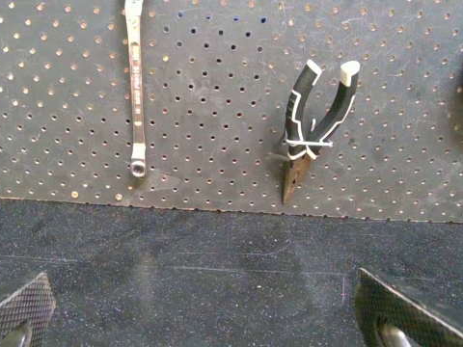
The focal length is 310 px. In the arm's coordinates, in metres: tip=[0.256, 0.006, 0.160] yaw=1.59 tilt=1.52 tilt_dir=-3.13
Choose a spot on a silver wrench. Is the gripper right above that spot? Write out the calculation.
Silver wrench: pixel (137, 87)
Spot straight below the gripper: below the picture
Error right in the picture ≈ -0.063 m
Error up in the picture ≈ 0.236 m
Picture right, in the arm's axes = (cos(yaw), sin(yaw)) = (cos(1.59), sin(1.59)) = (-0.019, 1.000)
Picture up, in the arm's axes = (-sin(yaw), cos(yaw)) = (-1.000, -0.019)
Move = error right × picture right + error up × picture up = -0.063 × (-0.019, 1.000) + 0.236 × (-1.000, -0.019) = (-0.235, -0.067) m
New position = tip + move = (0.256, 0.006) + (-0.235, -0.067) = (0.021, -0.061) m
Distance to move = √((-0.235)² + (-0.067)²) = 0.244 m
Lined up (within 0.02 m)? 0.244 ≥ 0.02, so no
